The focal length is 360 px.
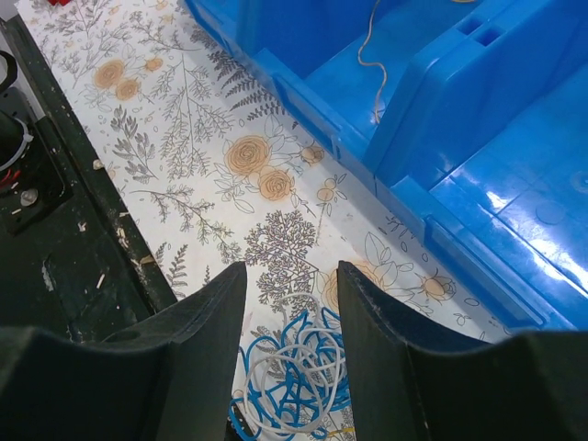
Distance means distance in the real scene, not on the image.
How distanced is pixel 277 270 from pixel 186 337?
0.194 metres

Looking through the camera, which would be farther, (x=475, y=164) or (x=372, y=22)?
(x=372, y=22)

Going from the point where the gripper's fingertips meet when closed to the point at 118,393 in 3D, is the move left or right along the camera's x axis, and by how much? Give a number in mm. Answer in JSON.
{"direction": "left", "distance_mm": 23}

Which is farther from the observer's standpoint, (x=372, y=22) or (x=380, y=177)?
(x=372, y=22)

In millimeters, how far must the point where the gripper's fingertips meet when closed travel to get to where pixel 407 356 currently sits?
93

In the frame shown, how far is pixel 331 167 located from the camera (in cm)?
28.7

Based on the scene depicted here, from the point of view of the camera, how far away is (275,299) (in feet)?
0.849

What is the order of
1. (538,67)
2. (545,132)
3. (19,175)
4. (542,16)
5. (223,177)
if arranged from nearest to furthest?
1. (542,16)
2. (538,67)
3. (545,132)
4. (223,177)
5. (19,175)

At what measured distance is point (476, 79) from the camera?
17.6 cm

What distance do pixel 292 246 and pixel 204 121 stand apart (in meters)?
0.155

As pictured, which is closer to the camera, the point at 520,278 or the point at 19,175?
the point at 520,278

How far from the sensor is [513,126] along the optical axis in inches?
10.24

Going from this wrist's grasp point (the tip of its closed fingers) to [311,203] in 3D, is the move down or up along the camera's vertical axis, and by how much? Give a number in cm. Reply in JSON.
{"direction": "up", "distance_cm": 3.5}

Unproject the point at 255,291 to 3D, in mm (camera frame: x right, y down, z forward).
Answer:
(-28, 49, 264)

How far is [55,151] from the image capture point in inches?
14.95

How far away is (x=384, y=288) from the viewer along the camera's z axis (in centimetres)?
24.4

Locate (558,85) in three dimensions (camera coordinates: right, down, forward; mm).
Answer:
(194, -102, 262)

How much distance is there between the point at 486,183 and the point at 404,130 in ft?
0.332

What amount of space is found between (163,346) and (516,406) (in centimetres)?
5.2

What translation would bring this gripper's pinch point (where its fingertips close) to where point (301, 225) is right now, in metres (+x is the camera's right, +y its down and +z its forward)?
(0.007, -0.018, 0.126)

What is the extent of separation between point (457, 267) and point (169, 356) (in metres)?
0.182

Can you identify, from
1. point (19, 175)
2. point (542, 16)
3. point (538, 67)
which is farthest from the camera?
point (19, 175)

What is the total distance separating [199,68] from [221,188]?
5.77 inches

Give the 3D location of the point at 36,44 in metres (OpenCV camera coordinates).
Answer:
(-0.336, -0.235, 0.465)

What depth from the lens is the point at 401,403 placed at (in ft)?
0.202

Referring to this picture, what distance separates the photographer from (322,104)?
0.244 m

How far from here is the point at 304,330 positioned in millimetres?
246
